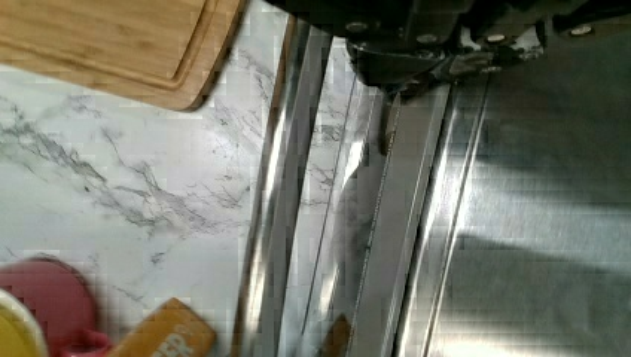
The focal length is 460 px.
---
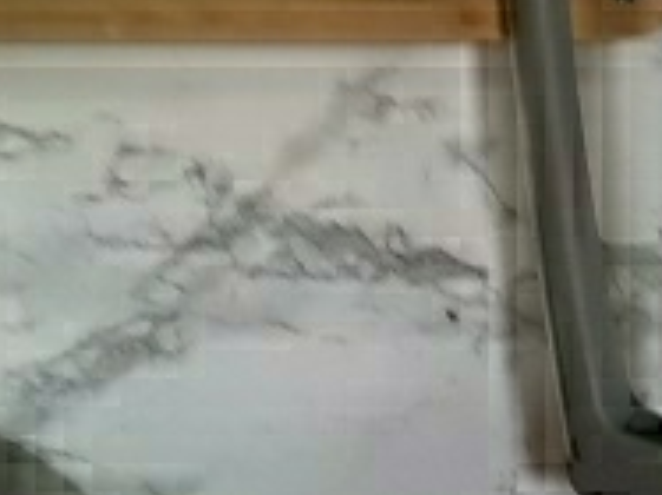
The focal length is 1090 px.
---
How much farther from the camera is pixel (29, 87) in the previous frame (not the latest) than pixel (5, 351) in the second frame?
10.9 cm.

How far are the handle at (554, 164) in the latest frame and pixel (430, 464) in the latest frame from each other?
Approx. 9.9 cm.

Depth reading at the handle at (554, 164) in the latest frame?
Approx. 29.9 cm.

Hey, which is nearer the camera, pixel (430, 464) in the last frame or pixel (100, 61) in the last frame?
Pixel (100, 61) in the last frame.

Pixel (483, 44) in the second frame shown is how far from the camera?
Approx. 32.8 cm.

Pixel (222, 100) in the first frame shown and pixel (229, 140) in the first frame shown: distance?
Approx. 3.4 cm.

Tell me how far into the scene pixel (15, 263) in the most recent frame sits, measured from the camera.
Approx. 27.9 cm.

